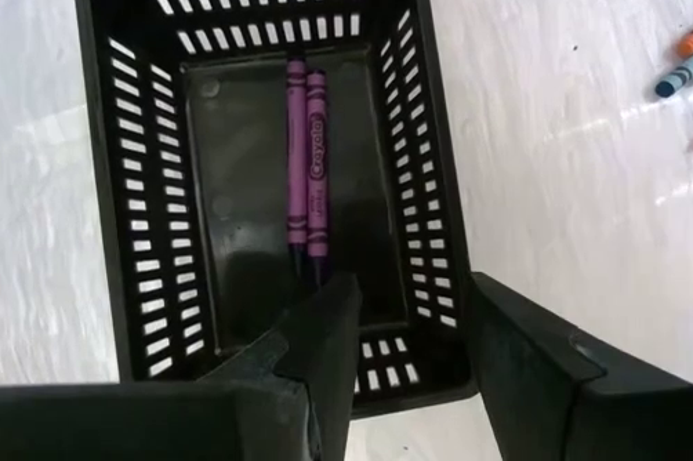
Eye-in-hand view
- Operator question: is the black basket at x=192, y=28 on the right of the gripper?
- nope
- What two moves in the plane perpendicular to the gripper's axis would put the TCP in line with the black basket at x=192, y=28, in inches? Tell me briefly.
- The gripper should go 3.1 inches left and 2.6 inches up.
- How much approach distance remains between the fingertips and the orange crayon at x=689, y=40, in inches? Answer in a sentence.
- Moving straight along its axis, the tool tip reaches the level of the orange crayon at x=689, y=40 after 5.1 inches.
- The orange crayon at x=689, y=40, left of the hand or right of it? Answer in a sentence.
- Measured against the claw, the orange crayon at x=689, y=40 lies right.
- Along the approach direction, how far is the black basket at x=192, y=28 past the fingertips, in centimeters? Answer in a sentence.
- Counting only the direction the gripper points, the black basket at x=192, y=28 is ahead of the jaw tips by 8.9 centimeters.
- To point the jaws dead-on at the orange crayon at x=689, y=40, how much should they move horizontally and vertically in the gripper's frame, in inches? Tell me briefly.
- Move 5.6 inches right and 2.5 inches up.
